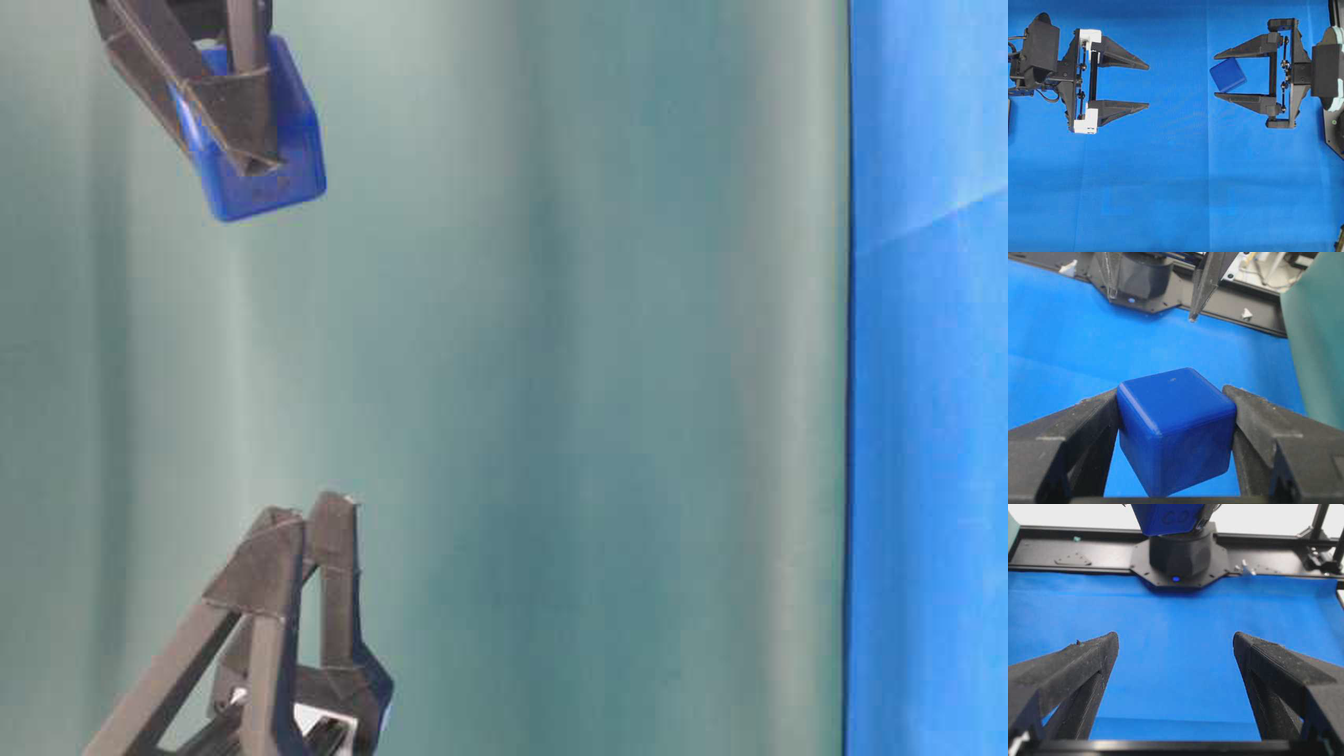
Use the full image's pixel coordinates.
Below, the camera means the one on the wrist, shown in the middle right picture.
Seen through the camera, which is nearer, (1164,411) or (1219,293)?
(1164,411)

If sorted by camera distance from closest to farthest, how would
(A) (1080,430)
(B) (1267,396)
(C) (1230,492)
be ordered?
(A) (1080,430) → (C) (1230,492) → (B) (1267,396)

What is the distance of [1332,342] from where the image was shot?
2.041 ft

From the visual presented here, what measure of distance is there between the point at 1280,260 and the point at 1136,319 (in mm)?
1275

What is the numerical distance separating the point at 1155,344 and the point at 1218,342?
13.4 cm

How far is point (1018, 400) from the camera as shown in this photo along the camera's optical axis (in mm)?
483

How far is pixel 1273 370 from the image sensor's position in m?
0.68

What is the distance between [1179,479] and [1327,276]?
67.2cm

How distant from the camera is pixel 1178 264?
78.8cm

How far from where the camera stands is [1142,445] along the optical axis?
4.77 inches

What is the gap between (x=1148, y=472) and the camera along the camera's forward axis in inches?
4.82

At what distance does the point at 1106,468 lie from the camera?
133 millimetres

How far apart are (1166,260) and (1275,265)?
120.8 cm

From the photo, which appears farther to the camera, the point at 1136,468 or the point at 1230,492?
the point at 1230,492

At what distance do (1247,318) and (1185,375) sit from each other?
2.083ft

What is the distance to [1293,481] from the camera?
0.08 meters

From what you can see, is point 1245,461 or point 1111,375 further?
point 1111,375

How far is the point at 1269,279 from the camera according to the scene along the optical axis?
1.79 metres

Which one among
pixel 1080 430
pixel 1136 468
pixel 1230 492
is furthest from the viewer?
pixel 1230 492

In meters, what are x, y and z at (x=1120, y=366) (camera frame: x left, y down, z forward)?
(0.090, -0.027, 0.573)

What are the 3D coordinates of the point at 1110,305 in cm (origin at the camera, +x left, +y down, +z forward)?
(12.1, -14.7, 65.0)

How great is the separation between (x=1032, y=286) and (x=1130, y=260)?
0.18m

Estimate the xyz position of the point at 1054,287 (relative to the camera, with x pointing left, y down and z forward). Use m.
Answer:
(0.221, -0.176, 0.632)
